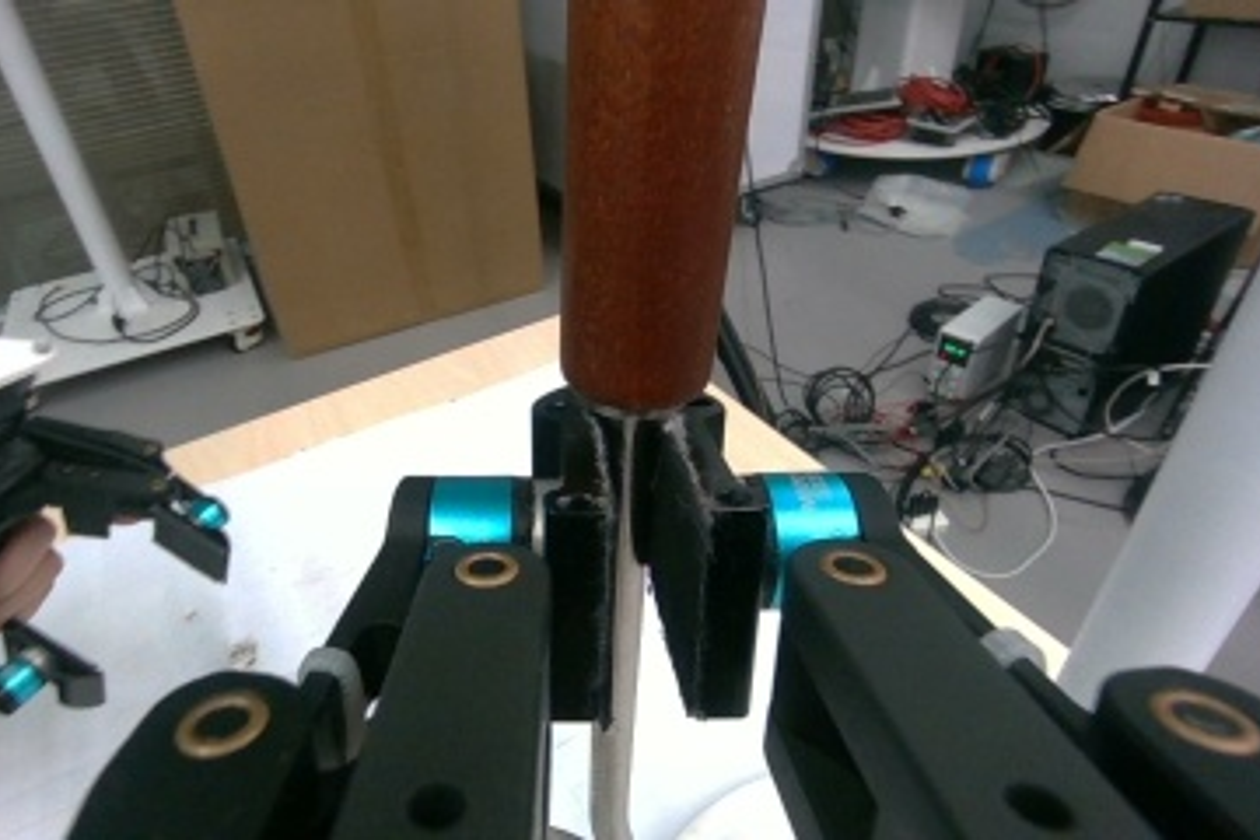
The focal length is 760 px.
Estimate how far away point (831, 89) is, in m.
2.702
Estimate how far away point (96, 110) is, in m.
2.114
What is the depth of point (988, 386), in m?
1.589
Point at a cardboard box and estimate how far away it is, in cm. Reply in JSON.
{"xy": [365, 92], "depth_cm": 171.3}
